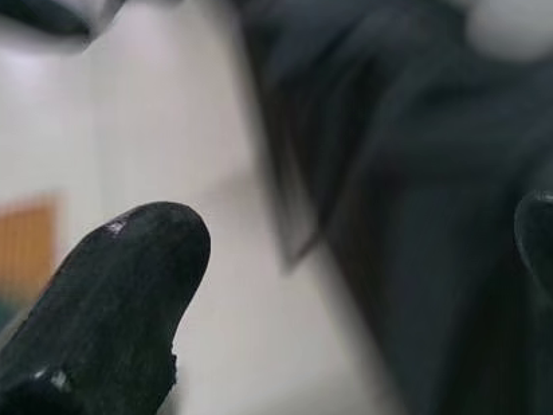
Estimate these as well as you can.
**Question:** Give me the range from the camera to the surface at (121, 374).
**Answer:** 0.072 m, roughly.

**Question:** Taking 0.04 m as the threshold, is the surface at (132, 378) beyond it from the camera? Reply YES or NO.
**Answer:** YES.

**Question:** Tell me if the surface at (65, 357) is beyond 0.048 m from the camera. Reply YES or NO.
**Answer:** YES.

**Question:** Distance from the surface at (132, 378) to the surface at (47, 293)?
**Answer:** Best guess: 0.015 m.

**Question:** Distance of the surface at (47, 293) from camera < 0.044 m? Reply YES or NO.
**Answer:** NO.

**Question:** The surface at (525, 203) is it farther from camera than the surface at (138, 308)? Reply YES or NO.
**Answer:** YES.

